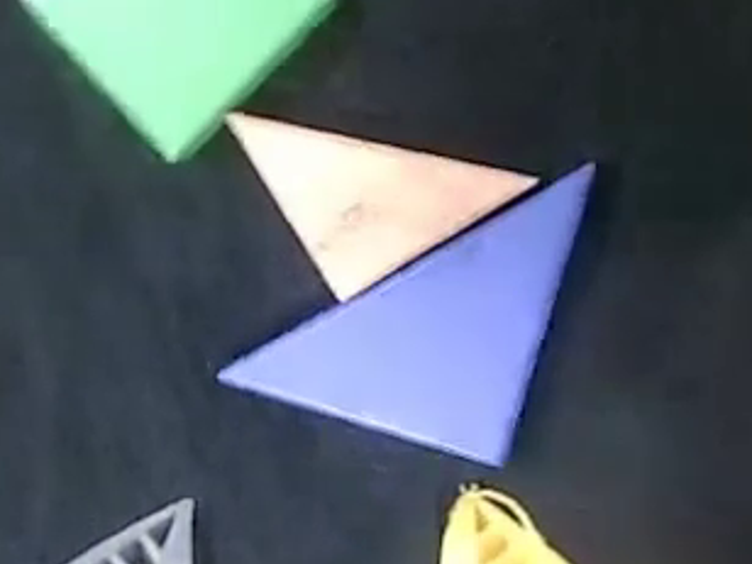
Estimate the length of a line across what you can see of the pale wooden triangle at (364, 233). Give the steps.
True span ≈ 2.3 cm
Edge pixels: (351, 295), (384, 144)
Span in pixels = √((384 − 351)² + (295 − 144)²) = 155 px
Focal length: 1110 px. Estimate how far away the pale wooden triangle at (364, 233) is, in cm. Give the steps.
Distance = focal length × true span / span in pixels = 1110 × 2.3 / 155 = 16.5 cm
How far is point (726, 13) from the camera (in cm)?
15.4
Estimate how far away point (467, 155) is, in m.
0.166
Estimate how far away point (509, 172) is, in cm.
16.5
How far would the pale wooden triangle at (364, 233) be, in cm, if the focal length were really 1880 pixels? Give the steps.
Distance = focal length × true span / span in pixels = 1880 × 2.3 / 155 = 27.9 cm
